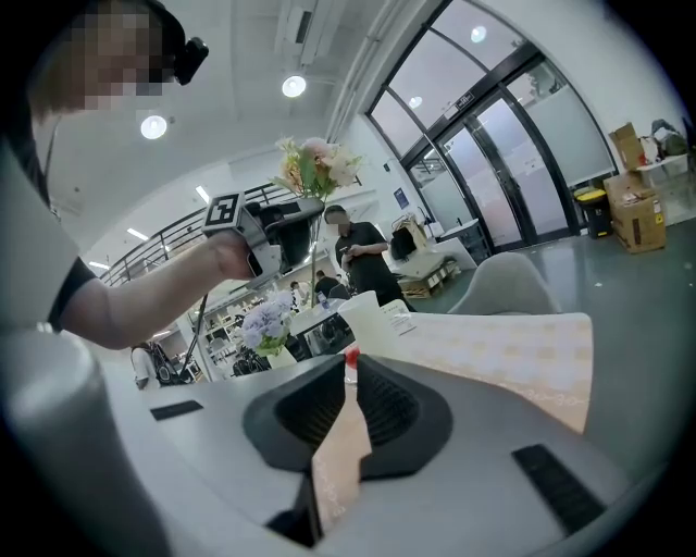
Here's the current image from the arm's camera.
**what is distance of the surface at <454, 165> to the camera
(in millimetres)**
Approximately 2502 millimetres.

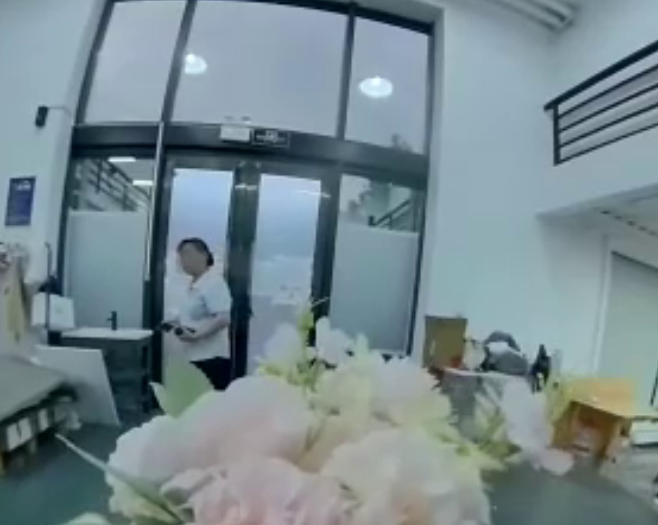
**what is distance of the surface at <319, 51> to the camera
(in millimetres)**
Approximately 3860 millimetres.

